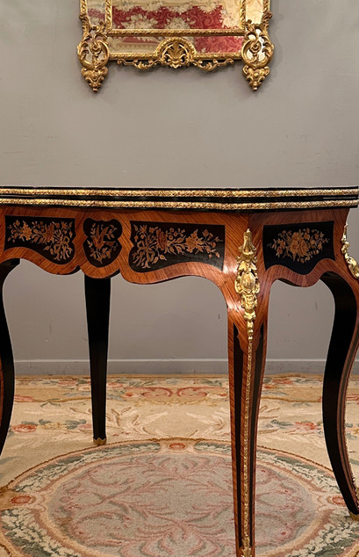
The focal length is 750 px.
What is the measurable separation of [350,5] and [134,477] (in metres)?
2.58

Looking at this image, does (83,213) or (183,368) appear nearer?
(83,213)

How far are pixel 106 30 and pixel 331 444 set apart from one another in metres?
2.35

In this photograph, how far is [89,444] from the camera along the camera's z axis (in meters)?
2.78

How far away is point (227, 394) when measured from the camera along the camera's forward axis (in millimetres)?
3518

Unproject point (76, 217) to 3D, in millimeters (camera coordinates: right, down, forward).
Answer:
(-290, -172, 2100)

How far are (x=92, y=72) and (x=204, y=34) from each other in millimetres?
577

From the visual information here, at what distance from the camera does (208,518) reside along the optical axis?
2151mm

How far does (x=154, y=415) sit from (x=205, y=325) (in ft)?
2.65

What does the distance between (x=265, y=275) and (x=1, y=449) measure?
1.15 metres

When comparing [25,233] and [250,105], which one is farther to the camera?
[250,105]

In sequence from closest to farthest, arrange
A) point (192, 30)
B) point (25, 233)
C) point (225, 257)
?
point (225, 257) → point (25, 233) → point (192, 30)

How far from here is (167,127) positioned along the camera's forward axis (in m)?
3.77

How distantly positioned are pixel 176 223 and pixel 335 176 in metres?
2.14

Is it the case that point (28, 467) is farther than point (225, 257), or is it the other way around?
point (28, 467)

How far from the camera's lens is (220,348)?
3879mm

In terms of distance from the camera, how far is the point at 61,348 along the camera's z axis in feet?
12.7

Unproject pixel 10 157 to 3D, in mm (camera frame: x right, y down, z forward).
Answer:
(-858, -612, 3757)

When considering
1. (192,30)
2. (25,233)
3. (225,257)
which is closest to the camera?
(225,257)

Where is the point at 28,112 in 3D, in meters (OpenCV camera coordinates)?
(-0.76, -0.84, 3.74)

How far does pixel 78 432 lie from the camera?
2.93 metres

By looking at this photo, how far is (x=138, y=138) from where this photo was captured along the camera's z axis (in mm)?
3773

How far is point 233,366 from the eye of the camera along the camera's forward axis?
1.78 meters
